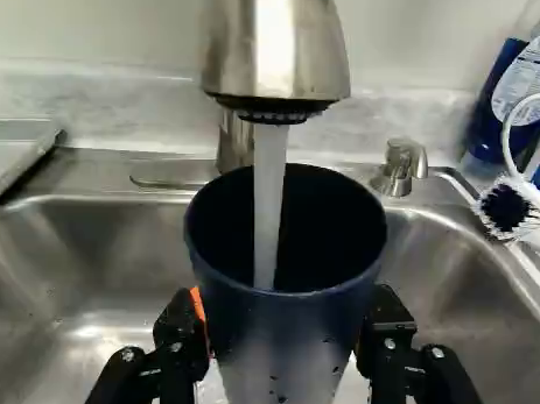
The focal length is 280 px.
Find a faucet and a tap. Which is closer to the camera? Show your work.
Faucet: at (275, 68), depth ≈ 7.6 cm
Tap: at (400, 161), depth ≈ 32.1 cm
Depths: 7.6 < 32.1
Closer to the camera: faucet
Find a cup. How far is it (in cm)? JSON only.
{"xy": [283, 341], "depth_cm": 8.6}
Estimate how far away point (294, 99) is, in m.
0.077
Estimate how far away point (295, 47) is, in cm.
7.7
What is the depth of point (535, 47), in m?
0.292
